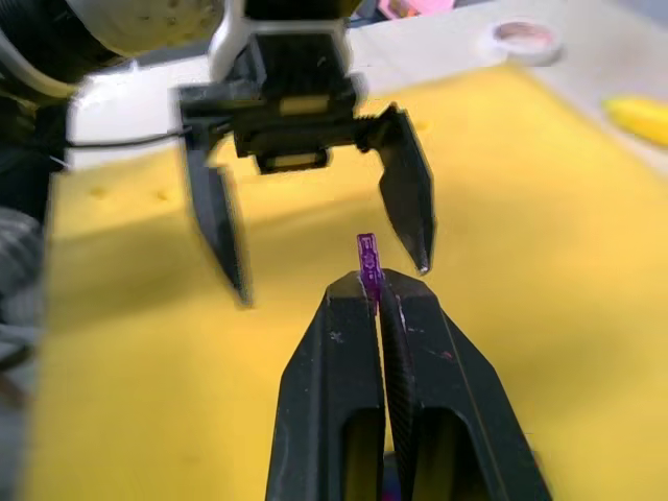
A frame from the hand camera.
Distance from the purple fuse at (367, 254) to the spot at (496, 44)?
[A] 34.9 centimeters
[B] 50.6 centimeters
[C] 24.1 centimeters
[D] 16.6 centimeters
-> [B]
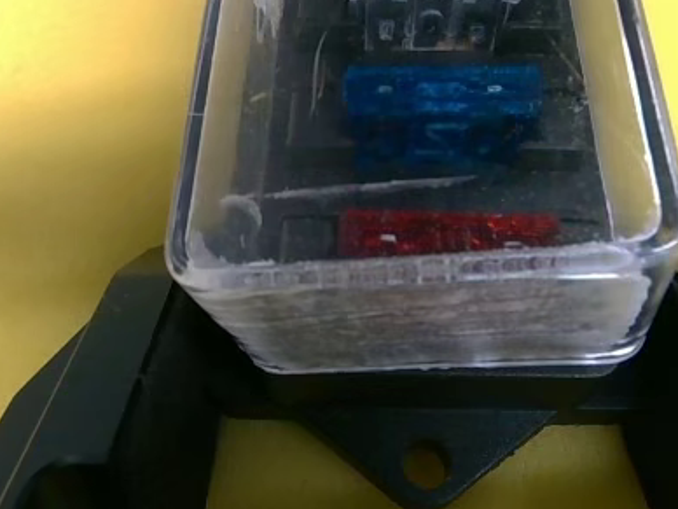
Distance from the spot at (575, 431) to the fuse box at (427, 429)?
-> 2.3 centimeters.
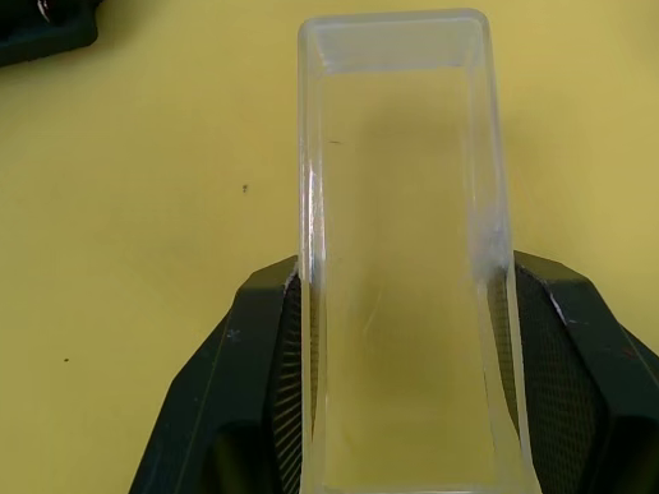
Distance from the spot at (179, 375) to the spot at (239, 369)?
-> 0.8 centimeters.
